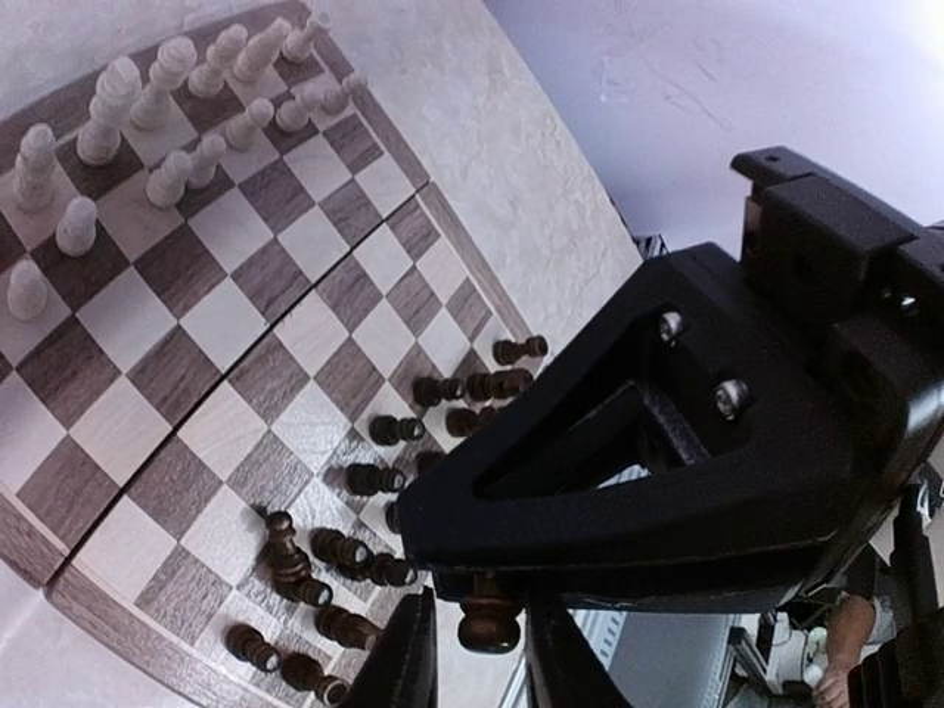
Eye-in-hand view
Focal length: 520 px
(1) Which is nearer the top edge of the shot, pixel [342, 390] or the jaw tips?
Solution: pixel [342, 390]
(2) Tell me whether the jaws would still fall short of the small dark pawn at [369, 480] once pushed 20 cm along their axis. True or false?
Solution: false
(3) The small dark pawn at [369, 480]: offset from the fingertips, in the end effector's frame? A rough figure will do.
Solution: left 5 cm, down 6 cm, forward 12 cm
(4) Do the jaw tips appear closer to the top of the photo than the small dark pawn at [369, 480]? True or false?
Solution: false
